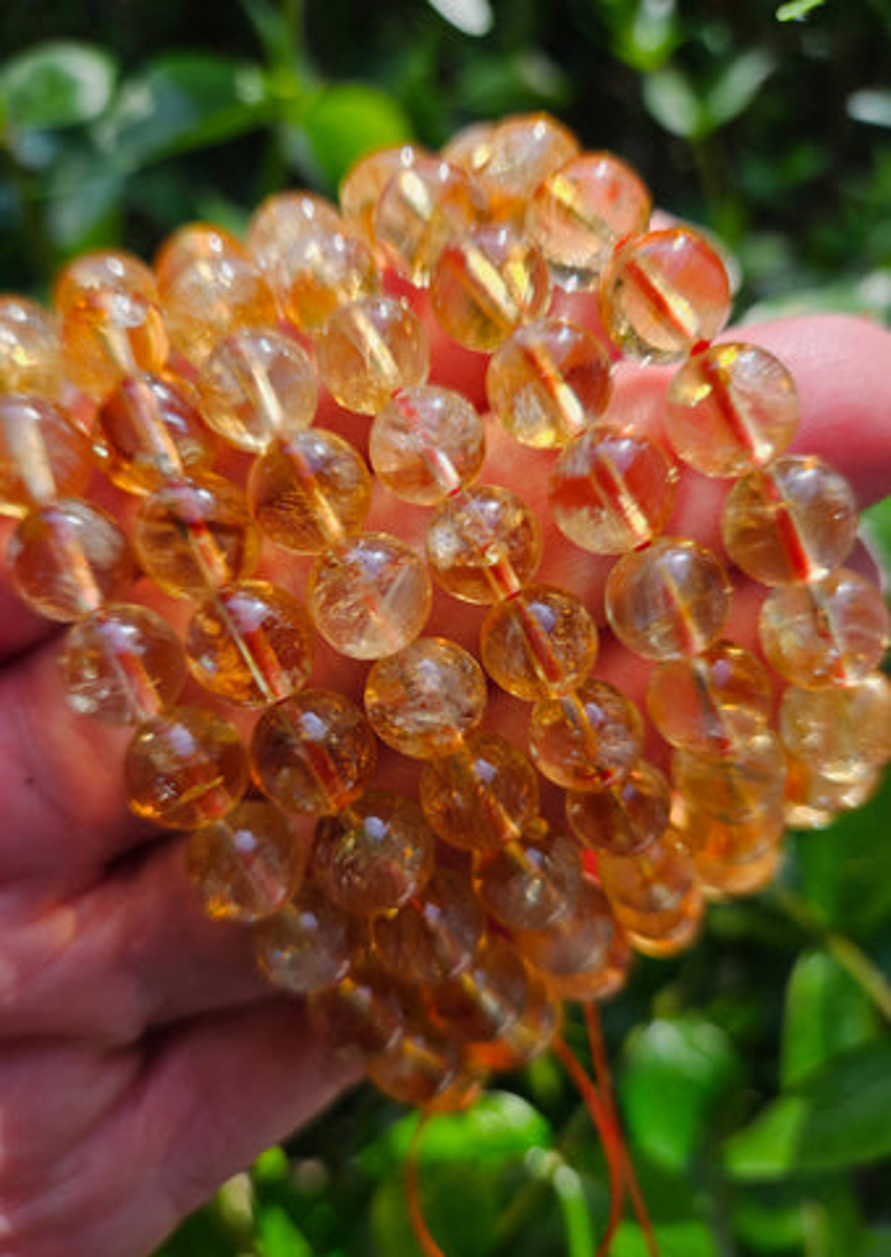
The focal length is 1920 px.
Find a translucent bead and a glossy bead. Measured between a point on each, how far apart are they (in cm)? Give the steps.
Translucent bead: pixel (790, 522), depth ≈ 13.9 cm
Glossy bead: pixel (732, 409), depth ≈ 13.8 cm
Offset across the image ≈ 0.9 cm
Depth offset = 13.9 - 13.8 = 0.1 cm
Total distance = √(offset across the image² + depth offset²) = √(0.9² + 0.1²) = 0.9 cm
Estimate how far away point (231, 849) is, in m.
0.147
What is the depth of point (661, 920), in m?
0.159
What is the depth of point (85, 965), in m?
0.157
